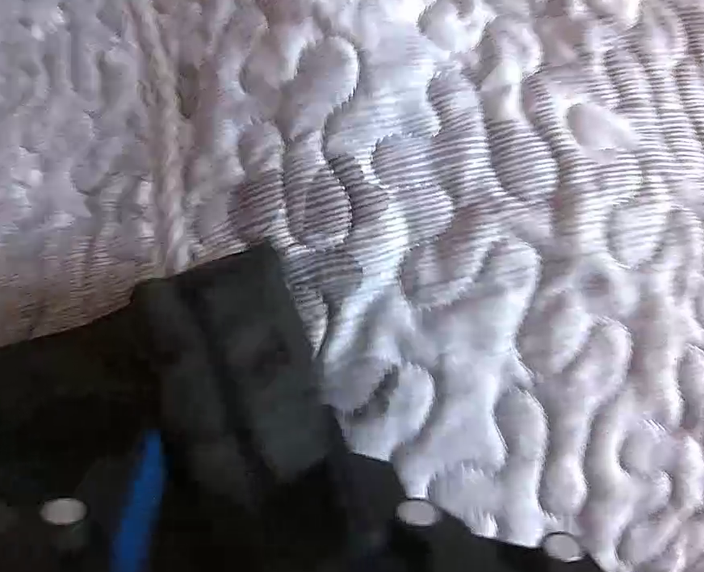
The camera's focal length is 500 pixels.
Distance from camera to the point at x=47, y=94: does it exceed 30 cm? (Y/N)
N
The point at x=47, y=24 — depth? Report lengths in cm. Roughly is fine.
roughly 18 cm
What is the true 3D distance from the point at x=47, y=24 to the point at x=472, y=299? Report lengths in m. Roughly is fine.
roughly 0.23 m
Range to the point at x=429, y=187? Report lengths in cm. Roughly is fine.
roughly 14 cm
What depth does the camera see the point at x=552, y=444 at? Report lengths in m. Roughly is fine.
roughly 0.14 m
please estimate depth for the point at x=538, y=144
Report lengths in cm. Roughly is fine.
roughly 14 cm
